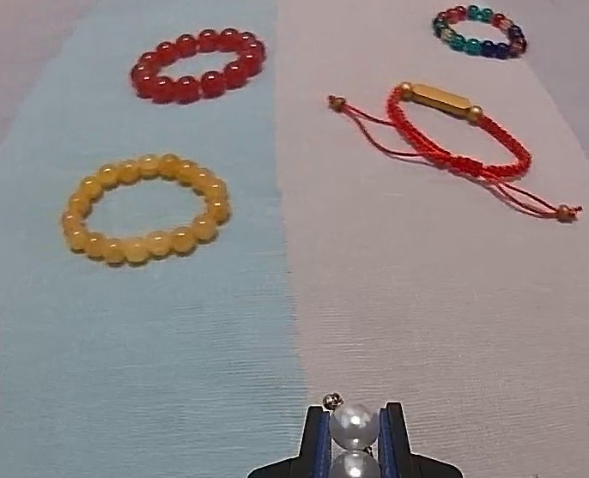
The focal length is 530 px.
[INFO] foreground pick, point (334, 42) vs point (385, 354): point (385, 354)
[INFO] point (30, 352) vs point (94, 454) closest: point (94, 454)
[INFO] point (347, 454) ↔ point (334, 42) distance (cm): 26
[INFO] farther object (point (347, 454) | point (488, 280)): point (488, 280)
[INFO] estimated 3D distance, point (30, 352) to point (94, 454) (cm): 5
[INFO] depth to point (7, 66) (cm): 32
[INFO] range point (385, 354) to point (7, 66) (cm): 33
